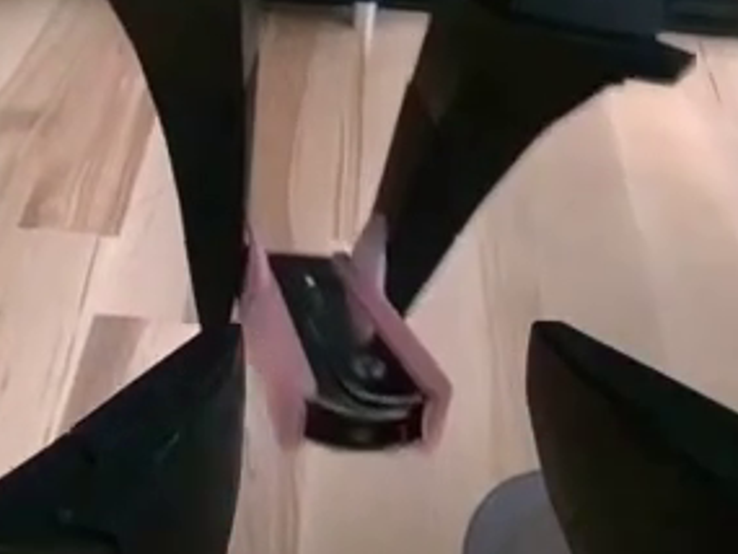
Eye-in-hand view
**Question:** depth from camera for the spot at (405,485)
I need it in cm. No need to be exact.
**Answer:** 29 cm

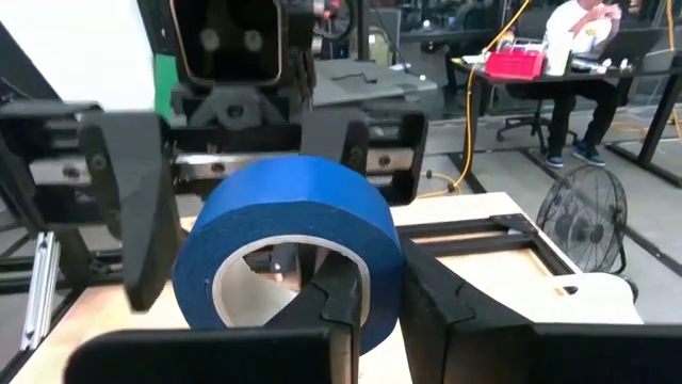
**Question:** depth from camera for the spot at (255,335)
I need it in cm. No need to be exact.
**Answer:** 3 cm

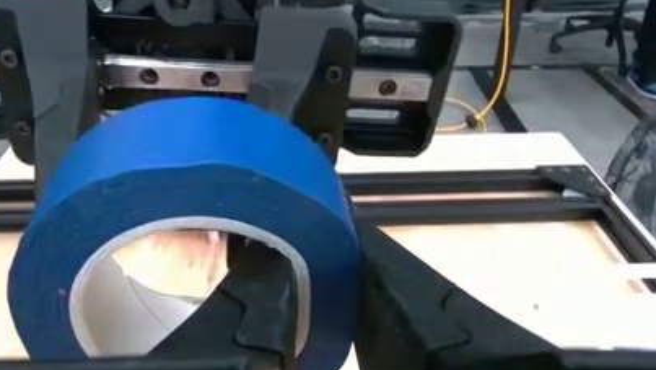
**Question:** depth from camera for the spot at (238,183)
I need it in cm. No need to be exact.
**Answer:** 7 cm

